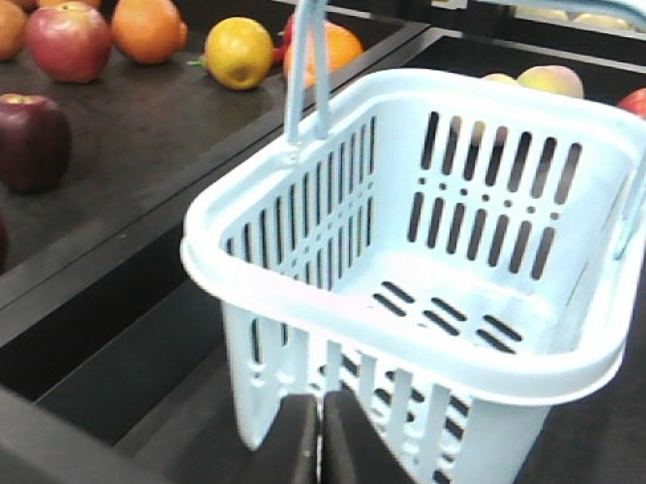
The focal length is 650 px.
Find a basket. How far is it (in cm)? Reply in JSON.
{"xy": [427, 252], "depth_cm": 53.2}
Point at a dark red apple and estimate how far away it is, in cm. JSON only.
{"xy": [23, 129], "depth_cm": 56.6}
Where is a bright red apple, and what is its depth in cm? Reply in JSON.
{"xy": [68, 33], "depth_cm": 78.4}
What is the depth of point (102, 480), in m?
0.259
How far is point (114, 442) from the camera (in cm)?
39.4
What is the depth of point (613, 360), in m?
0.242
